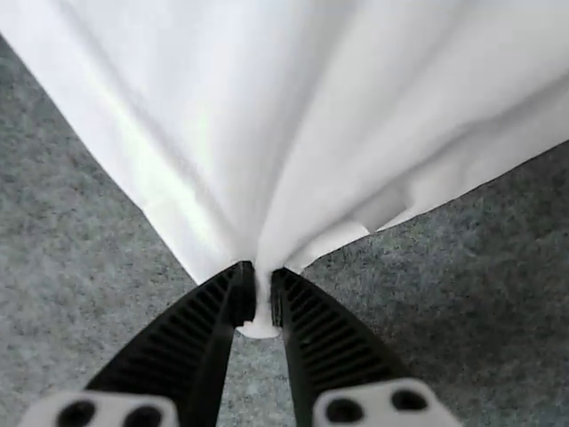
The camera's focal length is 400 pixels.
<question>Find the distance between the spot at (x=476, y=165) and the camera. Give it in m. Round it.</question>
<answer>Roughly 0.13 m from the viewpoint.</answer>
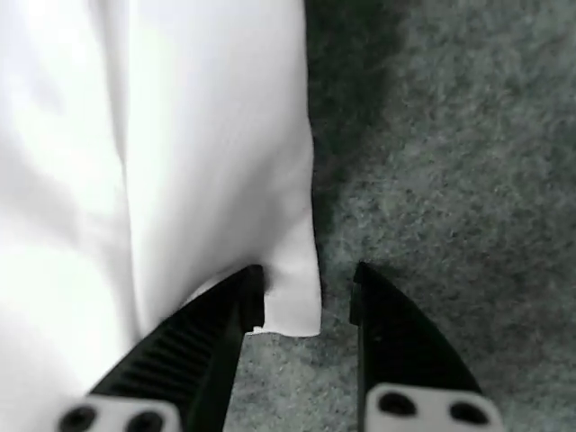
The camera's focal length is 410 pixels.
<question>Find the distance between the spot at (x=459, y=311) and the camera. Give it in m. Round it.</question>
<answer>Roughly 0.13 m from the viewpoint.</answer>
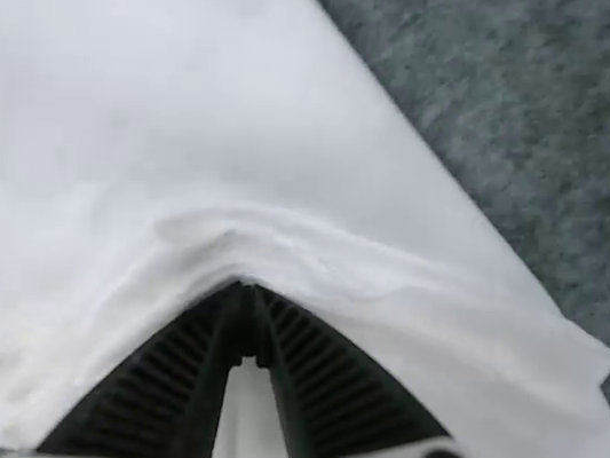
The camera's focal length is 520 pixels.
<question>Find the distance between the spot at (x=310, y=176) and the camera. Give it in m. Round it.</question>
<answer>Roughly 0.11 m from the viewpoint.</answer>
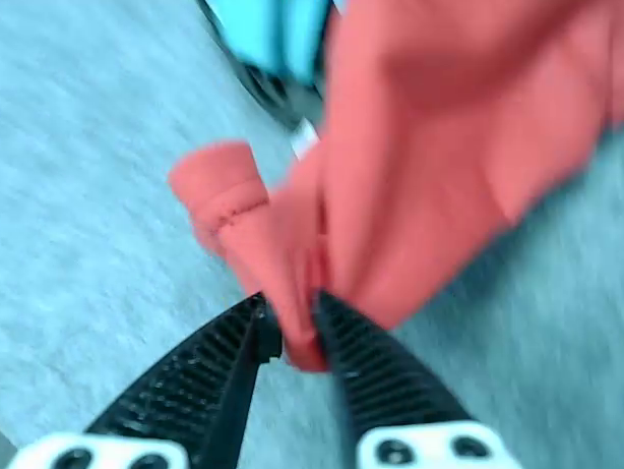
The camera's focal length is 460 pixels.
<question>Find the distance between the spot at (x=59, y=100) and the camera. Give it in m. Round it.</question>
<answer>Roughly 0.29 m from the viewpoint.</answer>
